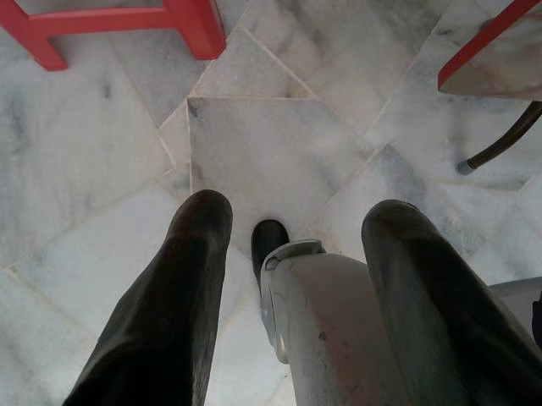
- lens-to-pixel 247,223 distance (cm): 64
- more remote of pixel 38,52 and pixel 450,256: pixel 38,52
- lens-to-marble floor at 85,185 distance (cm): 63
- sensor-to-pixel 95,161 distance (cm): 63
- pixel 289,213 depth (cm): 65
